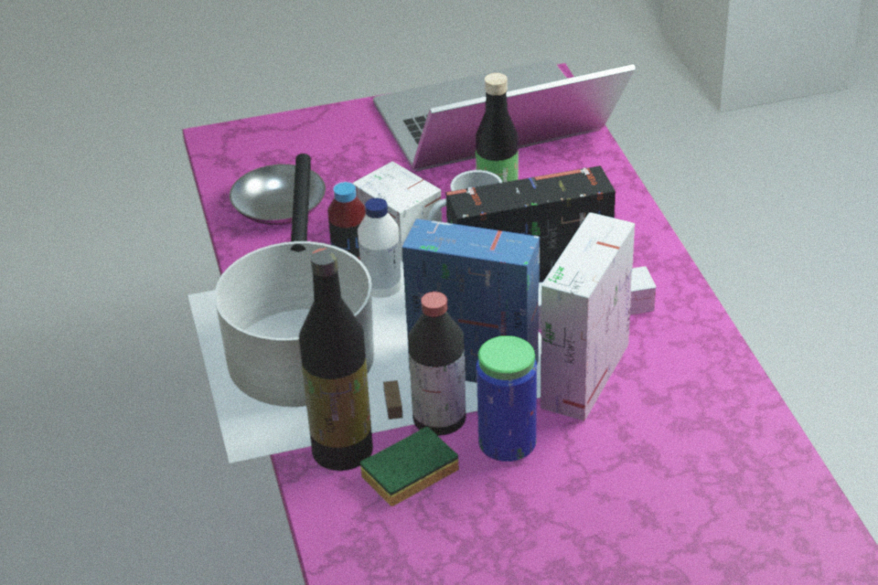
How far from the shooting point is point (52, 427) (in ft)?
10.270

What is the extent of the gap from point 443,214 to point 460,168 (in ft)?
0.391

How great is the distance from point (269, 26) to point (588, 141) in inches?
75.71

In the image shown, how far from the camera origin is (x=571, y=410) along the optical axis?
6.759 ft

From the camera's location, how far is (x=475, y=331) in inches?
81.39

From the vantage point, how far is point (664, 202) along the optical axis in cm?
362.7

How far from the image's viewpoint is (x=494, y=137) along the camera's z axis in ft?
7.520

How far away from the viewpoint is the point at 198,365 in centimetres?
325.6

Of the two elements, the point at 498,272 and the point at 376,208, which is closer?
the point at 498,272

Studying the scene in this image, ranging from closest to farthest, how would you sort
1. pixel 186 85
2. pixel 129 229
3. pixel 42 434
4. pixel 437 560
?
pixel 437 560, pixel 42 434, pixel 129 229, pixel 186 85

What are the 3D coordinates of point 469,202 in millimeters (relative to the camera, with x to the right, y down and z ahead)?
(40, -118, 2160)

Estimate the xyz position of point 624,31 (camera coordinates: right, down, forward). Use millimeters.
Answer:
(472, -666, 4208)

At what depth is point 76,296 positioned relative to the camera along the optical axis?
135.35 inches

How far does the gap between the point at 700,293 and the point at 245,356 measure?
630 mm

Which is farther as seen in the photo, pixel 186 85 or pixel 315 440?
pixel 186 85

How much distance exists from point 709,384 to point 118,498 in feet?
4.249

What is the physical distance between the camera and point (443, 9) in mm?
4327
